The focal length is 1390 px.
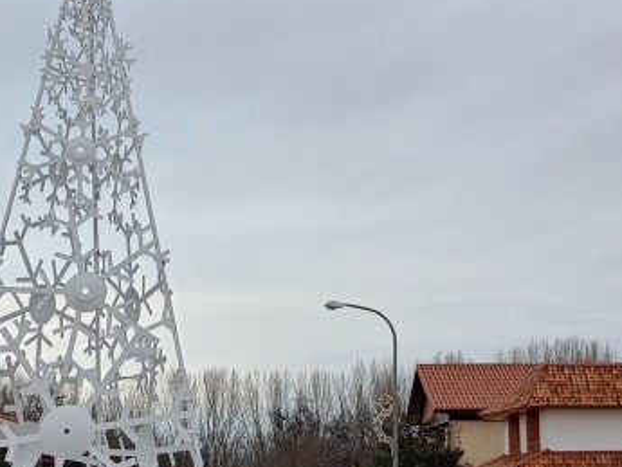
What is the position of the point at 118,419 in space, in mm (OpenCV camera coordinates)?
(-1687, 1631, 12261)

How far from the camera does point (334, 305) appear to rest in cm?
3807

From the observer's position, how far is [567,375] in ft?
133

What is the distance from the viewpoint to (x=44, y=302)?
12.3 m

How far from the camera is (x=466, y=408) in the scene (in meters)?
51.0

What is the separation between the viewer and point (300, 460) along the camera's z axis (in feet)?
234

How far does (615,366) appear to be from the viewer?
41.3m

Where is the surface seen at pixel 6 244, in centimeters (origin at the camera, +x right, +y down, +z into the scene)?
(-267, 10, 1233)

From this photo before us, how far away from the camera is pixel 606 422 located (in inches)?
1559

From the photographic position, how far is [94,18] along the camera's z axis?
43.5 ft

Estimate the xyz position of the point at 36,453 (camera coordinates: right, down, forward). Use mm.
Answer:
(-2312, 1863, 11842)

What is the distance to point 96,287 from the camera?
12359 millimetres

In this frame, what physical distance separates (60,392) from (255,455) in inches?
2541
